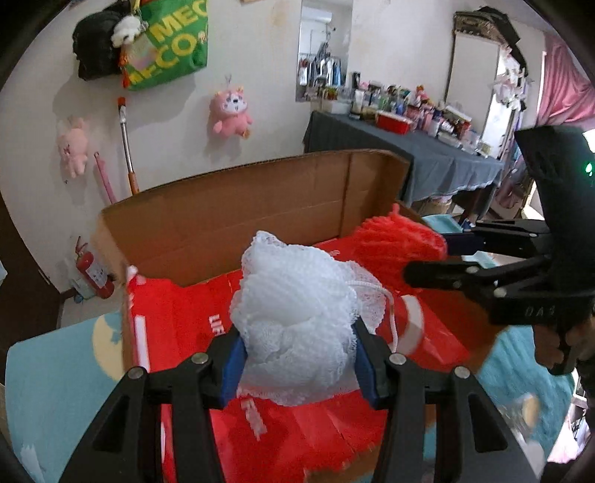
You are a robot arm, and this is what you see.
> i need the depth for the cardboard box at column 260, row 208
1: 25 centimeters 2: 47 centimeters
1: 25 centimeters
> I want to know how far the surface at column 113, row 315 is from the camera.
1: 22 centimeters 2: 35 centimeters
1: 22 centimeters
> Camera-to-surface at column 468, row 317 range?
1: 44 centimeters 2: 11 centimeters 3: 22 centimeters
3: 22 centimeters
